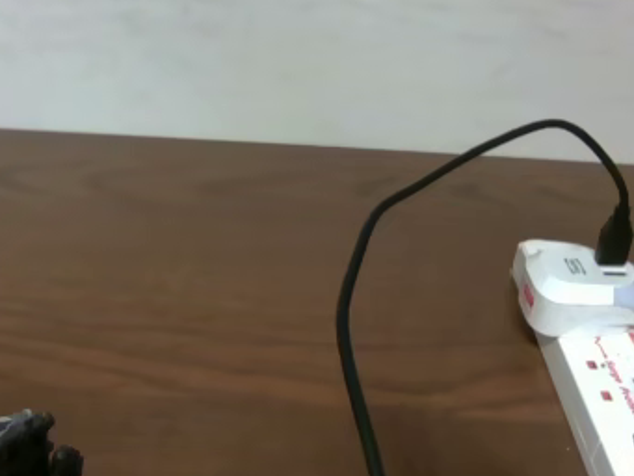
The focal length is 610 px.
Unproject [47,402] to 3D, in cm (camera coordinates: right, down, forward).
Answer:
(-14.1, 8.6, 31.9)

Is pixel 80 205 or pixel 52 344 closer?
pixel 52 344

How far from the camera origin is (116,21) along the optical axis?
0.57 m

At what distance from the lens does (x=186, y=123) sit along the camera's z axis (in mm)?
612

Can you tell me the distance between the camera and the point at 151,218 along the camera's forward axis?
485mm

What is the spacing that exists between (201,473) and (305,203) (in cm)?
27.3

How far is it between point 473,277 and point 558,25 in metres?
0.28

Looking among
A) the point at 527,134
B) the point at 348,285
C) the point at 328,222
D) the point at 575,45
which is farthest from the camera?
the point at 527,134

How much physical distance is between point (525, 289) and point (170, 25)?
40.1 cm

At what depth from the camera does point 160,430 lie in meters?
0.30

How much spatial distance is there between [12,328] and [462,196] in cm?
36.3

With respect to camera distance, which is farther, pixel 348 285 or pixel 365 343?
pixel 348 285

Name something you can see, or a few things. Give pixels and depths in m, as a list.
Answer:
- pale wall (302, 2): 0.547 m

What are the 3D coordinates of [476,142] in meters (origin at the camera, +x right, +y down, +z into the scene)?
(0.162, -0.096, 0.603)

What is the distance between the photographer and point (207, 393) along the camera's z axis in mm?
326

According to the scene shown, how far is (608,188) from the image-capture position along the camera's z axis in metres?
0.55

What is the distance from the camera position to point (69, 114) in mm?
616

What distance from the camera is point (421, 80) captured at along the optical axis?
575 mm
